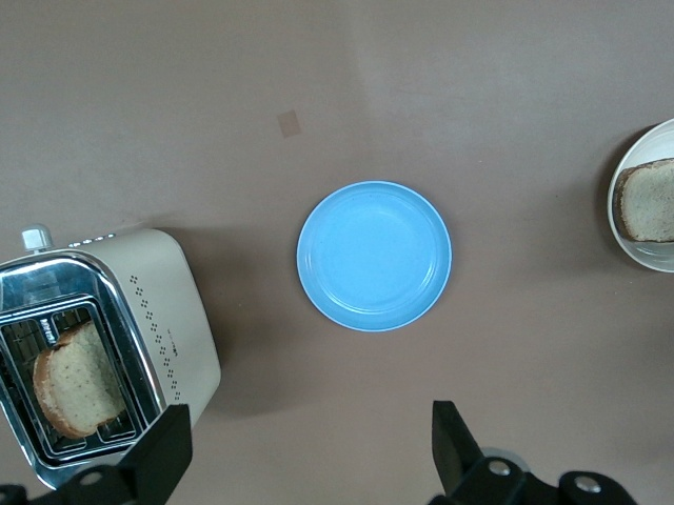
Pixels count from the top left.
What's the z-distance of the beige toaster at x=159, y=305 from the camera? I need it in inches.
17.1 in.
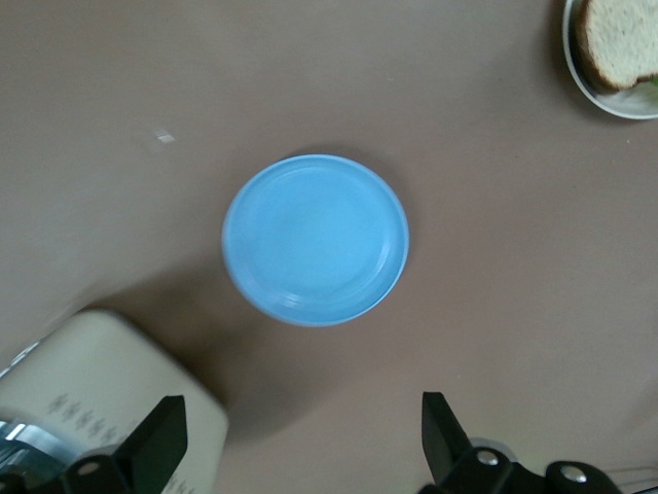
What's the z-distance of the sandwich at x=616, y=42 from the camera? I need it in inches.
14.8 in.
